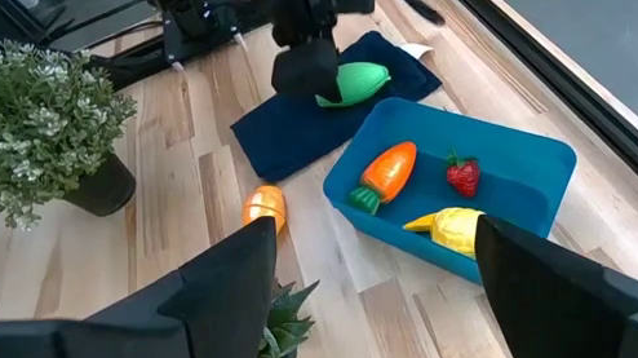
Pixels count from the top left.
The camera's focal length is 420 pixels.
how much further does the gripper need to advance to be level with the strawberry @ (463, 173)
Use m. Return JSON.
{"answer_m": 0.27}
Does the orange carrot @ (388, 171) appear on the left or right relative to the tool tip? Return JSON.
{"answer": "right"}
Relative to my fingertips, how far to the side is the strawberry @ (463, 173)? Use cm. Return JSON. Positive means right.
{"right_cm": 10}
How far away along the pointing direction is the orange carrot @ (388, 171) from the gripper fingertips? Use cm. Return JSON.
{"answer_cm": 28}
